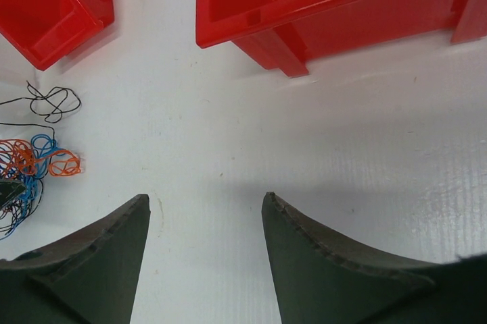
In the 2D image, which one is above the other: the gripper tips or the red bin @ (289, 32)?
The red bin @ (289, 32) appears above the gripper tips in the 2D image.
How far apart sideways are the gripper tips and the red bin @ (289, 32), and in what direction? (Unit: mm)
43 millimeters to the right or so.
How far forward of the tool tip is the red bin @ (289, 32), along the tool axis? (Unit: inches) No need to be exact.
3 inches from the fingertips.
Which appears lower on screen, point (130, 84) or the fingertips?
The fingertips are lower in the picture.
